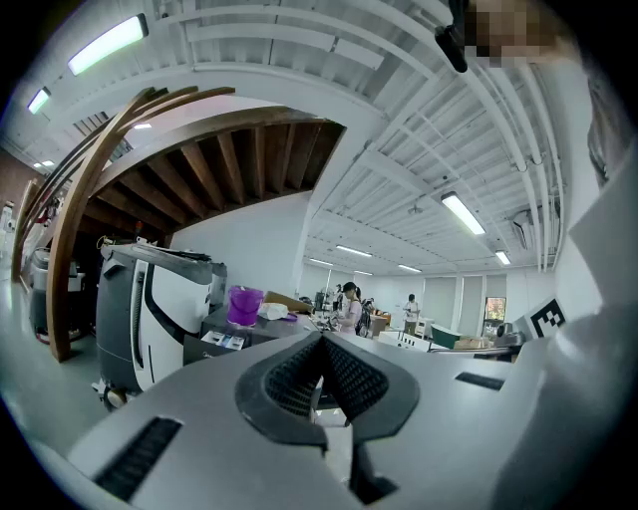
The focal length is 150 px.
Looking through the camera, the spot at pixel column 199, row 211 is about 157 centimeters away.
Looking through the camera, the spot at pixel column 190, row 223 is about 166 centimeters away.
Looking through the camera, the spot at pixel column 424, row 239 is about 317 centimeters away.
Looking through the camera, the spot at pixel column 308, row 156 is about 148 centimeters away.
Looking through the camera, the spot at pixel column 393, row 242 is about 375 centimeters away.
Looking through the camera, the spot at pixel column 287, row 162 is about 153 centimeters away.
